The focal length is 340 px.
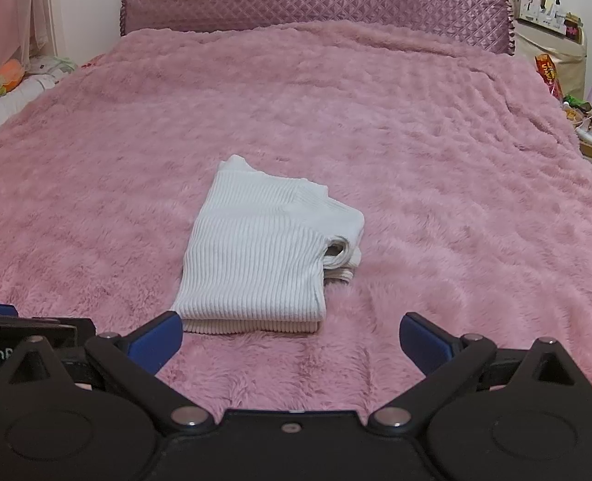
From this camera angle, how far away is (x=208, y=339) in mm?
320

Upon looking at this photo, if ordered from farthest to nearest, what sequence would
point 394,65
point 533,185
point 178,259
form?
point 394,65, point 533,185, point 178,259

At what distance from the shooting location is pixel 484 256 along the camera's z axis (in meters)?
0.41

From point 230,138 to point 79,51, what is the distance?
1.31 meters

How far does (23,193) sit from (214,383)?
1.950 feet

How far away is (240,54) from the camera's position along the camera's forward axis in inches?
44.26

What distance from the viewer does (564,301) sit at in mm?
341

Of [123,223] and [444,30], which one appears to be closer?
[123,223]

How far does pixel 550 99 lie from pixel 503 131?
37.4 cm

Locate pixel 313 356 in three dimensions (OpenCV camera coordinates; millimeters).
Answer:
(16, 107, 303)

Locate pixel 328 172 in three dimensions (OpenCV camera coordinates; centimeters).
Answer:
(5.7, -11.9, 59.0)

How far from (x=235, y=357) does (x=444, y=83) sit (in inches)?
44.02

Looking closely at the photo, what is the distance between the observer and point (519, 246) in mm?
431

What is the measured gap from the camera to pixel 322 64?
3.593 feet

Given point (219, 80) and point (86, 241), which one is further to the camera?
point (219, 80)

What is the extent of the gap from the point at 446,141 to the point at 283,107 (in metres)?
0.44

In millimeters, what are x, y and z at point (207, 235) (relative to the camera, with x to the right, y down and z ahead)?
(-103, -6, 392)

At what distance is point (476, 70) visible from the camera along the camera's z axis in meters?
1.06

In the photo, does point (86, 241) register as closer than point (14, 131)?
Yes

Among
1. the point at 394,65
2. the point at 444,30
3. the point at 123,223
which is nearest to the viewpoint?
the point at 123,223

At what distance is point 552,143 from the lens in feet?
2.35

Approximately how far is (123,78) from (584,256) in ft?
4.57

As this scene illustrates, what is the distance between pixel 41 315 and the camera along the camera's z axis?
1.035 ft
